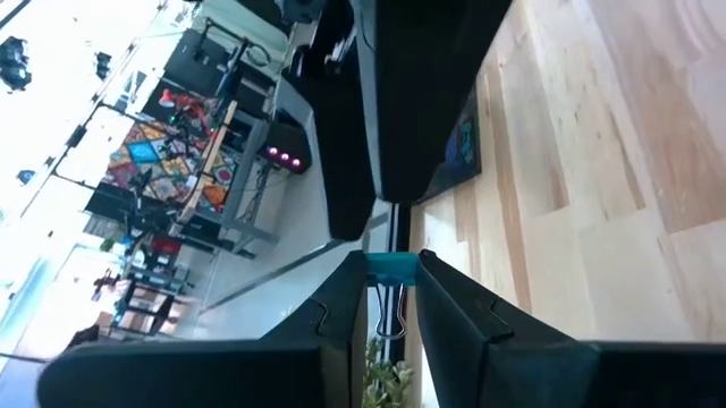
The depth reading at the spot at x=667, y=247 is 22cm.
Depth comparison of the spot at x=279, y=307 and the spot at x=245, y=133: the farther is the spot at x=245, y=133.
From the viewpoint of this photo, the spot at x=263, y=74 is 386cm away.
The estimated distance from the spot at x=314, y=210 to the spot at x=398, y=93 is 282cm.
